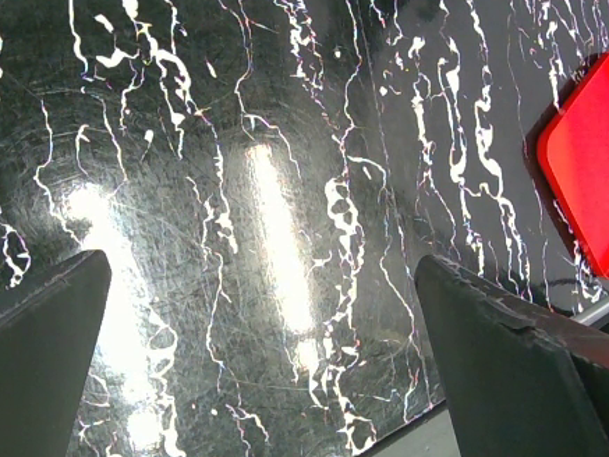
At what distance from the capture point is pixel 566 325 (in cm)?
9.8

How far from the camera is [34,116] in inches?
10.87

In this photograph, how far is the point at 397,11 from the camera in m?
0.42

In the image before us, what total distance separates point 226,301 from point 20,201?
0.14 meters

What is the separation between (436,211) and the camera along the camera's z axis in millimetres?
451

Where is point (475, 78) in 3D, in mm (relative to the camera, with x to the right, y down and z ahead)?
(148, -130, 474)

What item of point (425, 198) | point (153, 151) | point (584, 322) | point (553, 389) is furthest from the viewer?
point (584, 322)

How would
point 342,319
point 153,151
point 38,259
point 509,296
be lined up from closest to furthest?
point 509,296, point 38,259, point 153,151, point 342,319

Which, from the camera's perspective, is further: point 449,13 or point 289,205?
point 449,13

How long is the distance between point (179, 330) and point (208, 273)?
0.127ft

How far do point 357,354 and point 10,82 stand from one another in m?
0.29

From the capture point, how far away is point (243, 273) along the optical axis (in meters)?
0.35

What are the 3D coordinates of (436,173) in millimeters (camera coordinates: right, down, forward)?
(107, -45, 449)

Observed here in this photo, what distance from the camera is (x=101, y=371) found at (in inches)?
11.89

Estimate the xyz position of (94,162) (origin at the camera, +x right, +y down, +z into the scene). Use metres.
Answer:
(-0.118, -0.037, 0.295)

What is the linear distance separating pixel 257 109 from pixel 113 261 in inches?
5.24

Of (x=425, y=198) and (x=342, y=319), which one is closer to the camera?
(x=342, y=319)

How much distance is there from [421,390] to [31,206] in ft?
1.06

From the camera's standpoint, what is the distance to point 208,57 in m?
0.33

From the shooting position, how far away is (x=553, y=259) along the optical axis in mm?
547

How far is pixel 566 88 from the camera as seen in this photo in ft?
1.81

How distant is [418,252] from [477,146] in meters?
0.11

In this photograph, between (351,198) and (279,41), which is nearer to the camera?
(279,41)
